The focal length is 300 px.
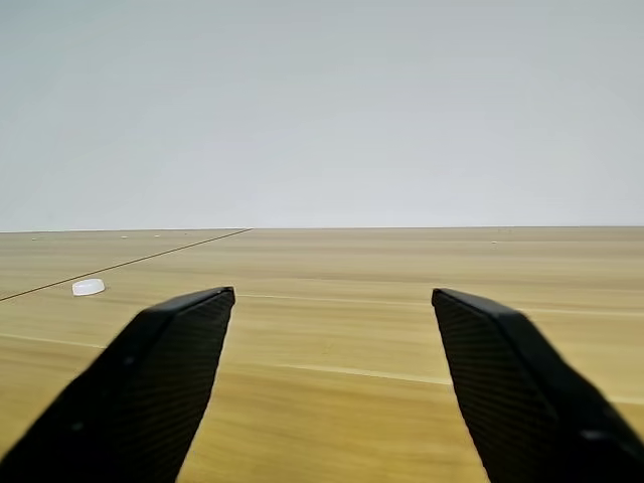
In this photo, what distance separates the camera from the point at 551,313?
25.8cm

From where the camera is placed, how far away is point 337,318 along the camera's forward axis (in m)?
0.260

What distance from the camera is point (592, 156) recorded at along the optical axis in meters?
0.501

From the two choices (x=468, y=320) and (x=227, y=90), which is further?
(x=227, y=90)

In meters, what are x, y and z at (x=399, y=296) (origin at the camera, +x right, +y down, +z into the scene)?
(0.072, 0.035, 0.301)

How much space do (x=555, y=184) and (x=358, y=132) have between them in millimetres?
354

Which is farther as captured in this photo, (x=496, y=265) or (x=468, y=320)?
(x=496, y=265)

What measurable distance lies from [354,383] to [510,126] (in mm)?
531

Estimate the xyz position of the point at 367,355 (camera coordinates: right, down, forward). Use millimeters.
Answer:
(27, 64, 204)

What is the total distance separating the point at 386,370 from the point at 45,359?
23.9 centimetres

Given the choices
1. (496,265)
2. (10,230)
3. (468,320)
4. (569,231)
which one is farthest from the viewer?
(10,230)

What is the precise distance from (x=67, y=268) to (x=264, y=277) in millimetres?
306

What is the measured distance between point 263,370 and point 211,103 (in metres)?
0.585

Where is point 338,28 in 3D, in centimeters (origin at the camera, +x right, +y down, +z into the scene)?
(1.9, -38.9, 51.1)

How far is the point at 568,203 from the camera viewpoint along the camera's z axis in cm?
53.2

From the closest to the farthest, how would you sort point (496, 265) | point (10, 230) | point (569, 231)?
point (496, 265)
point (569, 231)
point (10, 230)

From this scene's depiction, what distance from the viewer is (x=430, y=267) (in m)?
0.380

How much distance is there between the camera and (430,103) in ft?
1.704

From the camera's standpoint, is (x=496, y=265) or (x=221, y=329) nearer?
(x=221, y=329)

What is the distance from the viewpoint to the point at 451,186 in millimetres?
560

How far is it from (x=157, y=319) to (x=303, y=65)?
599 millimetres

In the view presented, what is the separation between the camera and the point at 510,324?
2.58 inches

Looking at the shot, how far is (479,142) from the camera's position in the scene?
1.724ft
